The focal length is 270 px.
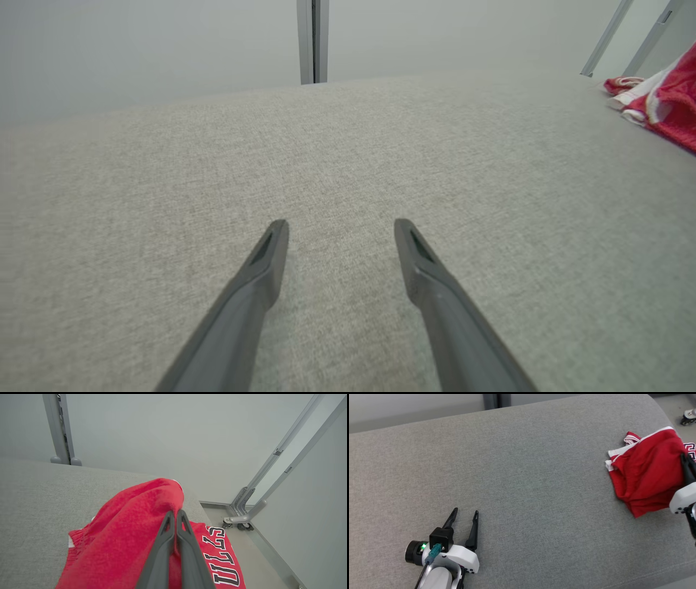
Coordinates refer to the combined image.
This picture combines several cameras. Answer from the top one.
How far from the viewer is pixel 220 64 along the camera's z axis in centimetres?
48.5

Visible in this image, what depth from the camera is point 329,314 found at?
10.2cm

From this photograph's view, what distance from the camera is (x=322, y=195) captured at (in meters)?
0.15

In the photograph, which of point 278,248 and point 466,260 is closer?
point 278,248

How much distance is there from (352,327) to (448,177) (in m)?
0.11

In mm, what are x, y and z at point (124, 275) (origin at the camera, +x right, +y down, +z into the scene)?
(-93, 28, 107)

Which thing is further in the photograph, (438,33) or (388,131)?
(438,33)

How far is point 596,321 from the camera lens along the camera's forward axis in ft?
0.36

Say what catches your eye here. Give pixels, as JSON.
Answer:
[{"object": "red shorts", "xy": [675, 109]}]

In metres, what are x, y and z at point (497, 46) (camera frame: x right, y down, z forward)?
(0.406, -0.442, 0.720)

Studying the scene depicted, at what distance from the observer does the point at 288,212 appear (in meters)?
0.14

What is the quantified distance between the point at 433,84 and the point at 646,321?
27.5 centimetres

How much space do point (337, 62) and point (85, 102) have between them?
0.47 meters

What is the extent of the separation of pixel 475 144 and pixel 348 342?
0.560 feet

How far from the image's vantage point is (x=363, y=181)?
6.24 inches

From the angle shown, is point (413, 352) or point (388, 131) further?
point (388, 131)

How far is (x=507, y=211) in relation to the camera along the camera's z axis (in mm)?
149

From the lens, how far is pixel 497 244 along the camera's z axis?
0.430ft
